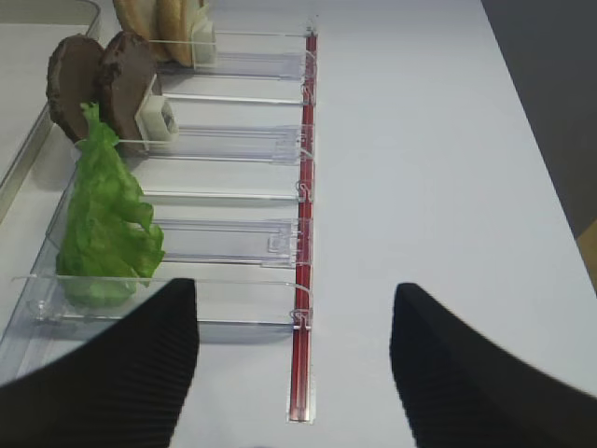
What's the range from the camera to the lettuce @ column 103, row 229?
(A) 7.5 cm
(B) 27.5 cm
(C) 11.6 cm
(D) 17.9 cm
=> B
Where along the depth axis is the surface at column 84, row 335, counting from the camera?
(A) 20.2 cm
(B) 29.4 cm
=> B
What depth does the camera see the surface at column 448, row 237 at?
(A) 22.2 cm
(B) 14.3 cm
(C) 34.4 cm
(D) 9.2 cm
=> C
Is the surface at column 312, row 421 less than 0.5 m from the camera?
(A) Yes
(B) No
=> A
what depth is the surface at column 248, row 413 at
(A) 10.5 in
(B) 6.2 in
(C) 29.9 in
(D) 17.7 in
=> A
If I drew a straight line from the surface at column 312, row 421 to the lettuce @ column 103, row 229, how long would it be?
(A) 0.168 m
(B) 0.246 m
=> A
